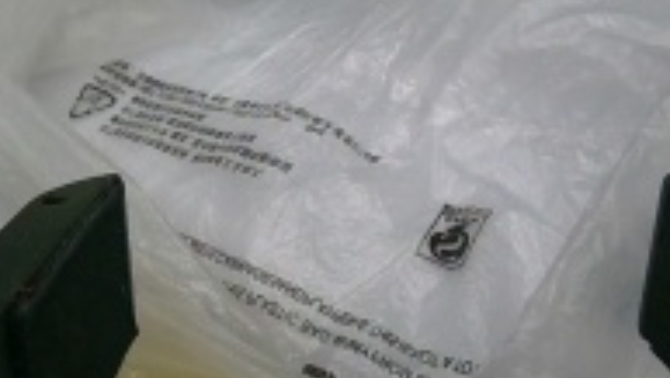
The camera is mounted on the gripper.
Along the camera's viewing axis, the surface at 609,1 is 254 millimetres out.
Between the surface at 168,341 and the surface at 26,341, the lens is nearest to the surface at 26,341.
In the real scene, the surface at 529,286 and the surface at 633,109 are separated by 71 millimetres, point to point.
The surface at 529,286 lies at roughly 191 millimetres from the camera.
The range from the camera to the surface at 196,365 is 128 millimetres.
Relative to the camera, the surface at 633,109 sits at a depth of 224 millimetres.
